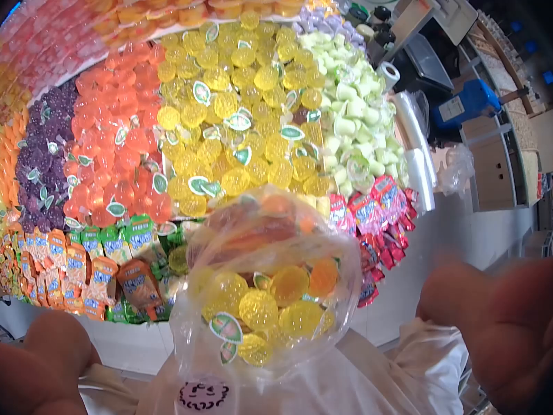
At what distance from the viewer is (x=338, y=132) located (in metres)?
0.398

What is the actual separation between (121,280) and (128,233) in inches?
3.88

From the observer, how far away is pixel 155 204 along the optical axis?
1.086ft

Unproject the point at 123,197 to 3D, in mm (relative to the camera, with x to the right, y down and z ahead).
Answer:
(-296, -21, 337)

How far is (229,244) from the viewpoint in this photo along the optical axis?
27.8cm

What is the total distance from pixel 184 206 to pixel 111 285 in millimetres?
234

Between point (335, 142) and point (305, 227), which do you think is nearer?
point (305, 227)

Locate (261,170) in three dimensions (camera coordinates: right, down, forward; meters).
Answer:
(-0.026, -0.063, 0.366)

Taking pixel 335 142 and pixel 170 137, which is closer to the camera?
pixel 170 137

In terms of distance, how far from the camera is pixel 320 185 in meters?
0.382

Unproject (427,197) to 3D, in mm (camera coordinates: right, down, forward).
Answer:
(499, -36, 575)

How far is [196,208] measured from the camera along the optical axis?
36.0 cm

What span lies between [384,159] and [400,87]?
20.94 inches

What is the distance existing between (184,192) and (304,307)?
27.5cm

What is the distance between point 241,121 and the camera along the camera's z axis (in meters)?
0.360

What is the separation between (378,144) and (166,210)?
46.1 cm

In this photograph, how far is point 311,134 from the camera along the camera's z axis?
396mm

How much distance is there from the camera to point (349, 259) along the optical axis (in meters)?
0.247

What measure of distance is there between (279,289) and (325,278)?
57 millimetres

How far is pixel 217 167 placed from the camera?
15.24 inches

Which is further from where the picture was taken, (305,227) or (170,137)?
(170,137)
